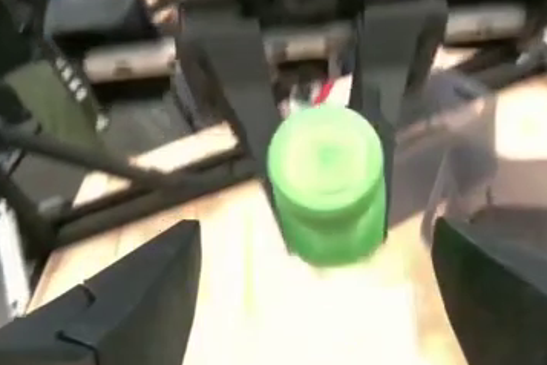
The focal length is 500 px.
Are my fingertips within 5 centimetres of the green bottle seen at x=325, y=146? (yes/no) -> Yes.
